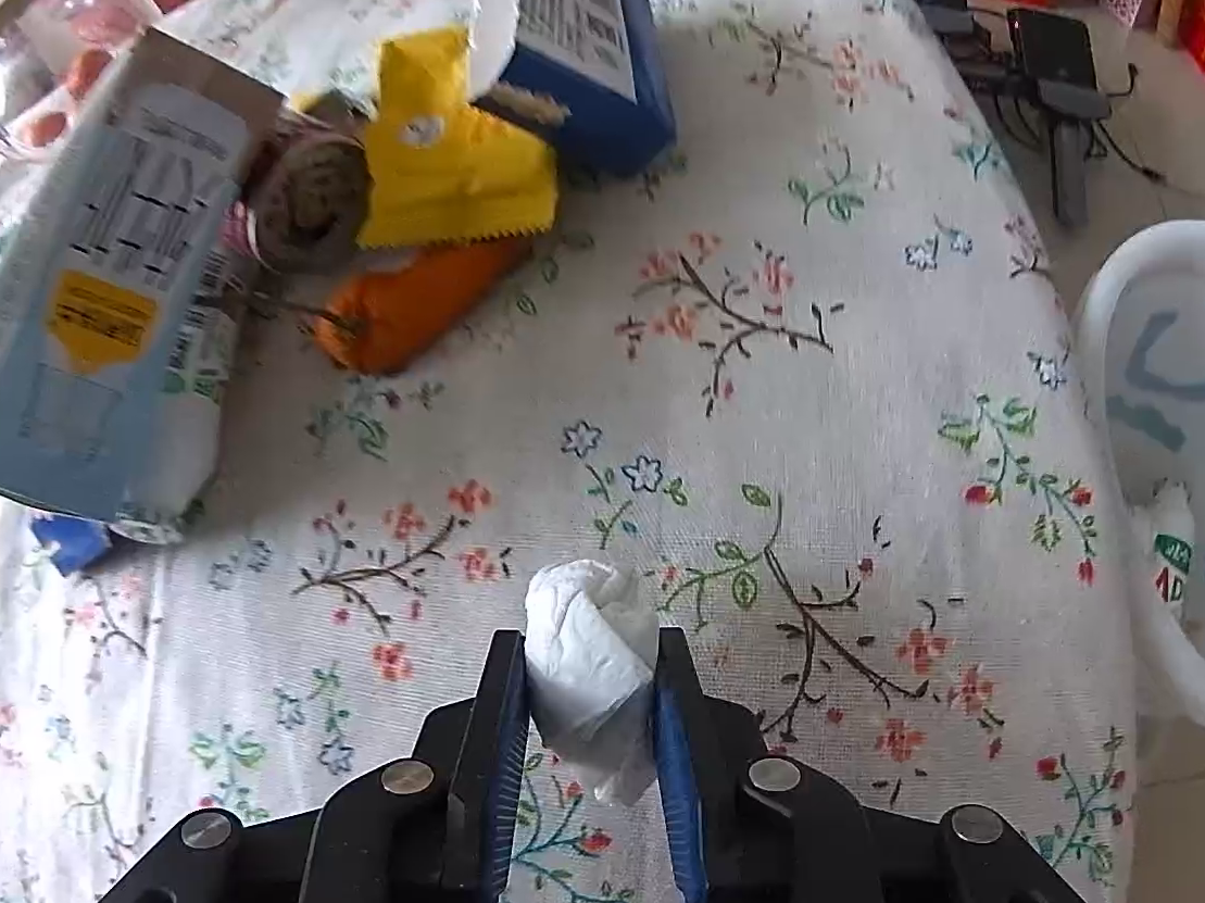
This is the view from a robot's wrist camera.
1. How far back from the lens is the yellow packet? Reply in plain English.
Looks like 18.8 cm.
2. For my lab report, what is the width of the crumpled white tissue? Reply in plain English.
Looks like 2.0 cm.
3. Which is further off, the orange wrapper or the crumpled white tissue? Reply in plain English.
Farther: the orange wrapper
